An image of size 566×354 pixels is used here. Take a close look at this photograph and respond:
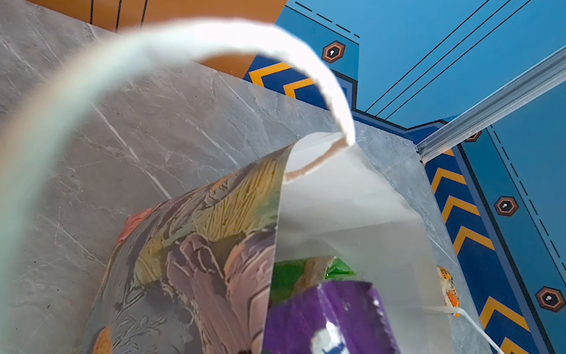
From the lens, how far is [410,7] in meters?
0.56

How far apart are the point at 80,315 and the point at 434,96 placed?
2.650 feet

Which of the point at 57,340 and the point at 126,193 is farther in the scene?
the point at 126,193

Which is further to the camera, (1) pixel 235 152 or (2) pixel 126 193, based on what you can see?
(1) pixel 235 152

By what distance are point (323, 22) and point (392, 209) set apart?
16.78 inches

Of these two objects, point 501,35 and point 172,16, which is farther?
point 501,35

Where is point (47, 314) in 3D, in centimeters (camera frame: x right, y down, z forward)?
(-23.4, 12.7, 26.9)

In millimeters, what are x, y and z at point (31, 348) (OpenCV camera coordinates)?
(-237, 151, 251)

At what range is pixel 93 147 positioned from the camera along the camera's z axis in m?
0.37

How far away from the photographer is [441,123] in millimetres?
867

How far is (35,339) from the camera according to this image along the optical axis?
10.08 inches

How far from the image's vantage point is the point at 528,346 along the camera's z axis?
666 mm

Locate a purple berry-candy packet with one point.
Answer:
(338, 351)

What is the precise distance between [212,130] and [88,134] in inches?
7.18

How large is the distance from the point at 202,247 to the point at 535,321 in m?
0.82

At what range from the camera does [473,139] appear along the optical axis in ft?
2.77

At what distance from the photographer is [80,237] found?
0.32 m

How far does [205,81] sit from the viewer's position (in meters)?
0.54
